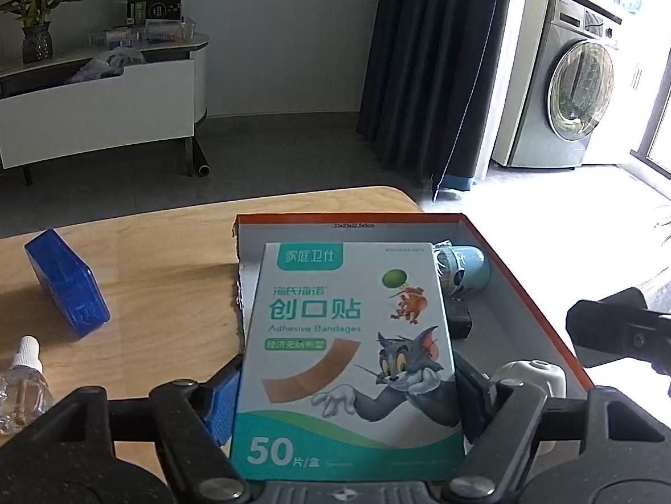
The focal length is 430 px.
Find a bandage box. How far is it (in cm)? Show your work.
Location: (348, 348)
Edges: (244, 361), (451, 361)
Apparent size = 451 − 244 = 207 px
Real size ≈ 6.5 cm
Depth = focal length × real size / apparent size = 430 × 6.5 / 207 = 13.5 cm
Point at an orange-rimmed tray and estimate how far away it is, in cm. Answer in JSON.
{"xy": [509, 314], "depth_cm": 35.3}
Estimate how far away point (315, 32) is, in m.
1.49
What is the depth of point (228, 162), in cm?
143.3
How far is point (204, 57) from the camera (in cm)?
116.9
